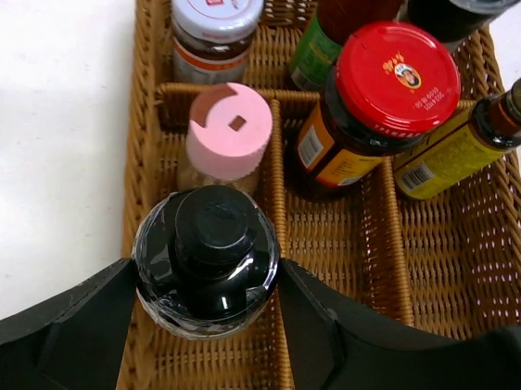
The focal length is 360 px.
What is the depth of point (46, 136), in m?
0.311
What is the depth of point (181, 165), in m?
0.277
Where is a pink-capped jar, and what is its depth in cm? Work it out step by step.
Location: (229, 132)
Endpoints: (188, 132), (264, 150)
Apparent span = sqrt((264 - 188)**2 + (150 - 132)**2) = 78 px
Real span ~ 4.4 cm
Distance = focal length * real span / apparent span = 360 * 4.4 / 78 = 20.3 cm
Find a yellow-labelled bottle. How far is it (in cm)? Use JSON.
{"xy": [482, 133], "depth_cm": 22.0}
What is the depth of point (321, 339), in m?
0.089
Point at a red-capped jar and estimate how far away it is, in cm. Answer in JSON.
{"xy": [392, 83], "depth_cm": 18.5}
